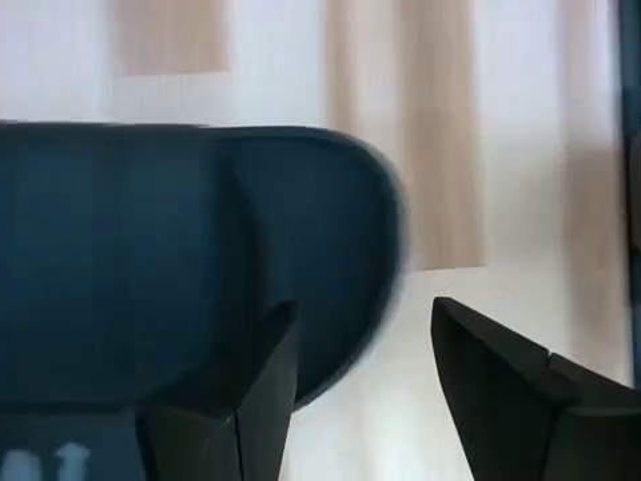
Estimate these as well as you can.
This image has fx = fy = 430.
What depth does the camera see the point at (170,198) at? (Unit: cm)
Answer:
approx. 13.6cm
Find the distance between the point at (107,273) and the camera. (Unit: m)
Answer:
approx. 0.133m
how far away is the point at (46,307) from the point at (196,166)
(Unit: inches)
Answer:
approx. 2.5in
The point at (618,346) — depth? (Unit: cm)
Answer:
approx. 16.5cm
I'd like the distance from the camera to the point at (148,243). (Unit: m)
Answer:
approx. 0.135m
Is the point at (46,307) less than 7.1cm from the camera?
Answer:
no
